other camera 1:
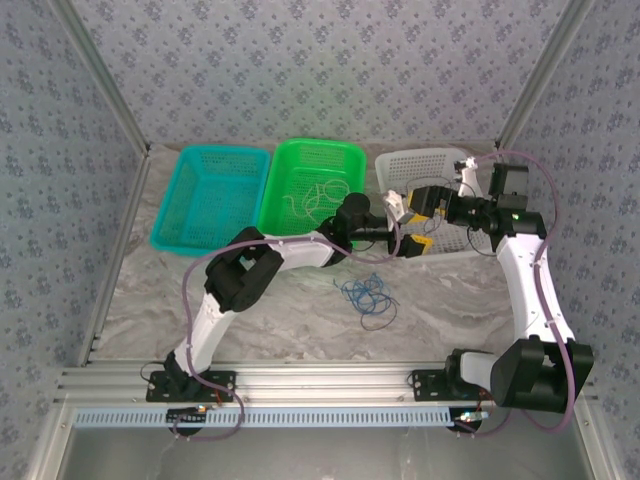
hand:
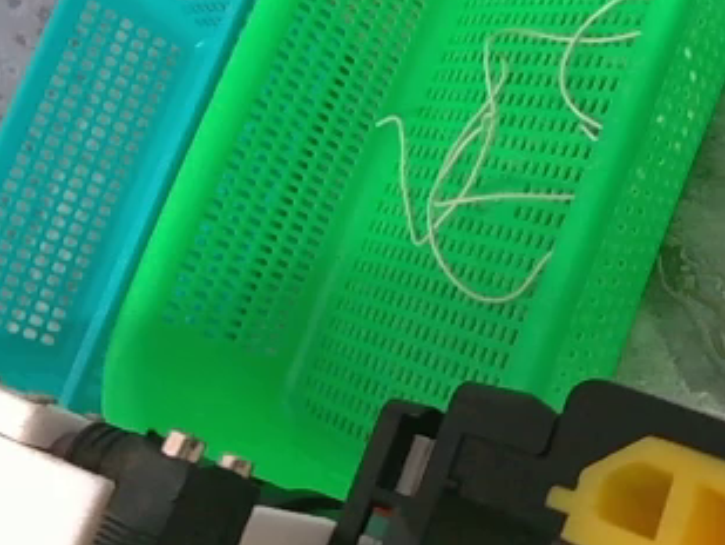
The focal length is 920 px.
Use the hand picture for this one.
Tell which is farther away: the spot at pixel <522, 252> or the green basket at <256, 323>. green basket at <256, 323>
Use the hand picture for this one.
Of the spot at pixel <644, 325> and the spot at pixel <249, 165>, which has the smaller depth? spot at pixel <644, 325>
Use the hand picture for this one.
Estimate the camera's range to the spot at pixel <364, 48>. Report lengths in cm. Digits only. 52.0
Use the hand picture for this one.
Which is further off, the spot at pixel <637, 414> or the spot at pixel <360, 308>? spot at pixel <360, 308>
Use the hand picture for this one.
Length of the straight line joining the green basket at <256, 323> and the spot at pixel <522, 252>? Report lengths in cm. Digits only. 16.1
